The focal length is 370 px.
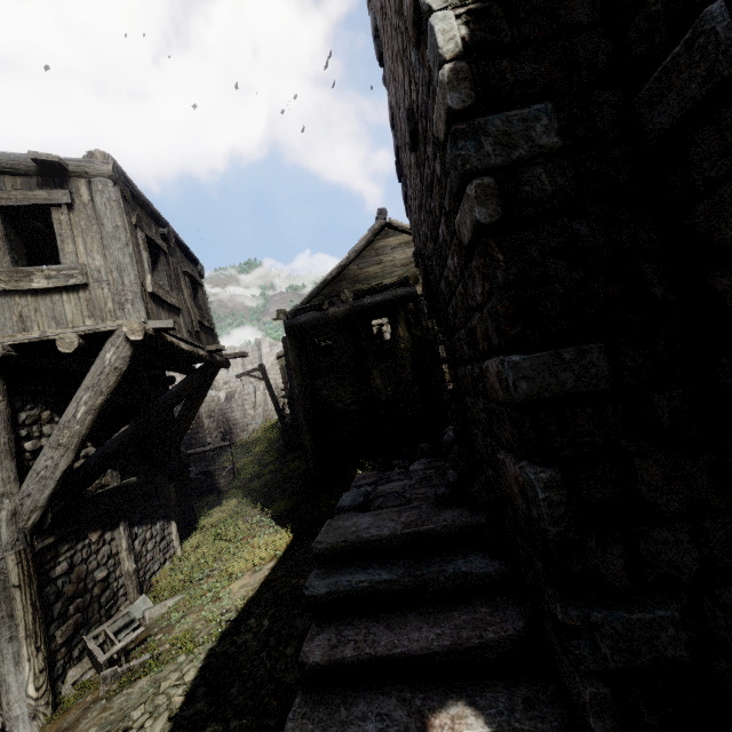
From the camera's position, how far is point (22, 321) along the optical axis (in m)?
5.52

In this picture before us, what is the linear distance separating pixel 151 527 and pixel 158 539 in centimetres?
42

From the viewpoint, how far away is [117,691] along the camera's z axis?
5.10m

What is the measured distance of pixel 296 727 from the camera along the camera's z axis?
315 centimetres

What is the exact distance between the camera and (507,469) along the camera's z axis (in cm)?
308

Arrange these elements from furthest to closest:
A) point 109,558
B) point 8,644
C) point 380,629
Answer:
point 109,558
point 8,644
point 380,629

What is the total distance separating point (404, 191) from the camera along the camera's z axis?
7.64 metres

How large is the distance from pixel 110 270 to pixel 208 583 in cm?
617

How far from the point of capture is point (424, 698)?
10.5 ft

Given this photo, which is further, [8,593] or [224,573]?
[224,573]

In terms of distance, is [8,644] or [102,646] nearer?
[8,644]

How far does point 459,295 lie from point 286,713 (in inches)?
189

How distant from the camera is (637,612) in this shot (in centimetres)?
227

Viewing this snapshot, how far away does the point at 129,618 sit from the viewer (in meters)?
6.79

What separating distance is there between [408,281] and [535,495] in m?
10.3

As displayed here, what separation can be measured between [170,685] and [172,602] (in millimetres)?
2625

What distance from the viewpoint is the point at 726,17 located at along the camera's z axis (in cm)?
174

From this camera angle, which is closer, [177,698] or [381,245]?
[177,698]

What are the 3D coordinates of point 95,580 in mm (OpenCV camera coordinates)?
(-4856, 3850, 6570)

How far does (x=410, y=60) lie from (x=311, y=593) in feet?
19.8

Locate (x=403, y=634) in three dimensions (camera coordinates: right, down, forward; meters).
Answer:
(0.37, 2.64, 3.60)

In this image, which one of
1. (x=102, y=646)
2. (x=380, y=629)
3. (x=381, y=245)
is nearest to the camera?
(x=380, y=629)

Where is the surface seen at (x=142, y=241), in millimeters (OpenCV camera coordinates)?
(-3978, -2208, 6512)
